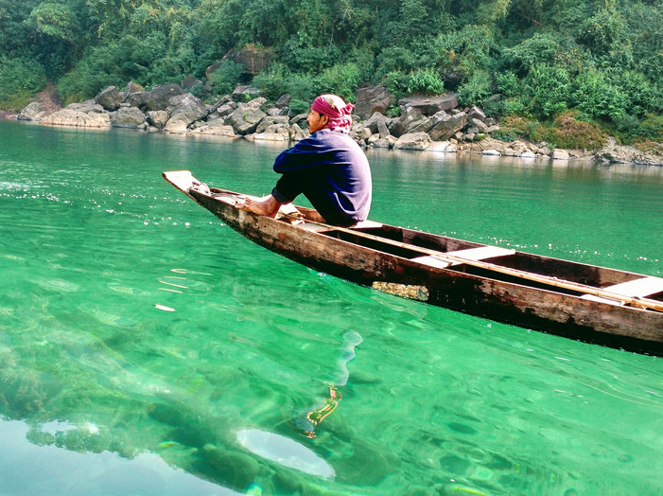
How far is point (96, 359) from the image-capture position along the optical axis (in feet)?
12.3

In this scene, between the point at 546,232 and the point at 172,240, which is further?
the point at 546,232

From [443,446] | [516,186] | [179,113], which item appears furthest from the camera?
[179,113]

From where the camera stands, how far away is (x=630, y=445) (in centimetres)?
299

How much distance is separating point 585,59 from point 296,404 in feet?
90.6

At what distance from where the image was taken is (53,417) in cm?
313

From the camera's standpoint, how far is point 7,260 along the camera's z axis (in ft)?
19.1

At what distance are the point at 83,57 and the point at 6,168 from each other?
3441cm

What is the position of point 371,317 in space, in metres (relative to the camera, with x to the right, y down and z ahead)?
(0.30, 0.51, 4.69)

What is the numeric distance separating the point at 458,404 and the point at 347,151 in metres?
2.66

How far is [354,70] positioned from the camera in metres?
31.2

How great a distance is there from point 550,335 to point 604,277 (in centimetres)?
83

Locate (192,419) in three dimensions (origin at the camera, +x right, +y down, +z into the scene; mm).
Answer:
(-656, 817, 3130)

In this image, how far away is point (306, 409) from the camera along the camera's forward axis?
326 cm

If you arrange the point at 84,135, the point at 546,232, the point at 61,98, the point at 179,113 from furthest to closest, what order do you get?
1. the point at 61,98
2. the point at 179,113
3. the point at 84,135
4. the point at 546,232

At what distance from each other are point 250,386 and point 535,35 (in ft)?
93.0

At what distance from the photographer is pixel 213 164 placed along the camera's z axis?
620 inches

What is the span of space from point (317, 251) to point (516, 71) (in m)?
25.4

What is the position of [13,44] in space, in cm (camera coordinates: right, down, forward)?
(-2141, -1380, 4433)

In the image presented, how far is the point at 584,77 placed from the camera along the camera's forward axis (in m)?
26.0

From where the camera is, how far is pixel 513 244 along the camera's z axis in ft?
24.4

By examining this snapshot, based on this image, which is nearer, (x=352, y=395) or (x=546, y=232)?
(x=352, y=395)

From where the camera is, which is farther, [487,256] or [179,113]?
[179,113]
